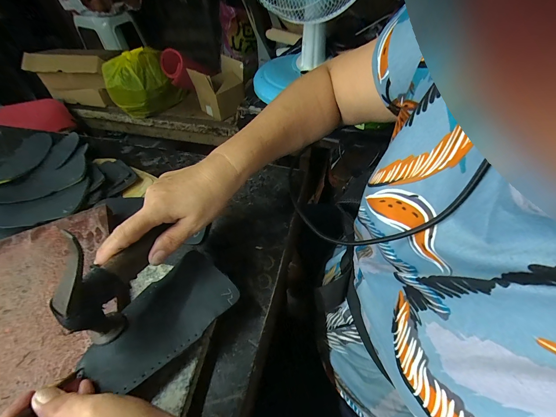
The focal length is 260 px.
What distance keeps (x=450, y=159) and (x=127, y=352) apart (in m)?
0.323

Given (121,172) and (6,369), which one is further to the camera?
(121,172)

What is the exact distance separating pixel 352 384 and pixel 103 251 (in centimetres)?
32.1

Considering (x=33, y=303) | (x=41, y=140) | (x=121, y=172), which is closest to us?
(x=33, y=303)

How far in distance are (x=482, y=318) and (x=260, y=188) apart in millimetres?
314

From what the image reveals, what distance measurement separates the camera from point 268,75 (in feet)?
2.467

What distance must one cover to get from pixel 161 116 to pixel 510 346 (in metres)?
1.220

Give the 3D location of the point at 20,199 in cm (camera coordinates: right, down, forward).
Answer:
(-38.9, -1.3, 40.0)

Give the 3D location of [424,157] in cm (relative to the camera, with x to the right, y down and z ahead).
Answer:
(12.3, -4.3, 22.2)

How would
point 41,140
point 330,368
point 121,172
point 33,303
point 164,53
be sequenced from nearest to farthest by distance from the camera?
point 33,303
point 330,368
point 121,172
point 41,140
point 164,53

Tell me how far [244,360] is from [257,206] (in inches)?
7.93

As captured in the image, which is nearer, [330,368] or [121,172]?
[330,368]

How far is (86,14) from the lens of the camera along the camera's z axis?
70.74 inches

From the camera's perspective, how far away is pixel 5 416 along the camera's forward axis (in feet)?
0.582

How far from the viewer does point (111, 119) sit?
1.158 meters

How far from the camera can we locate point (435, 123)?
21.0 centimetres

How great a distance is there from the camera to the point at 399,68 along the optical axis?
247 mm

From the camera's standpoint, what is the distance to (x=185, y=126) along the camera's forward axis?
106.2 centimetres

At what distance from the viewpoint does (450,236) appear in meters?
0.192

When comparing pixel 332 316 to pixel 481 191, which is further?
pixel 332 316

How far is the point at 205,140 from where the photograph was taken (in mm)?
1088

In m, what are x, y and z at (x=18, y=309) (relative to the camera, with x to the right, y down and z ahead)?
(-0.271, 0.106, 0.276)

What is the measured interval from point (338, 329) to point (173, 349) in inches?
8.25
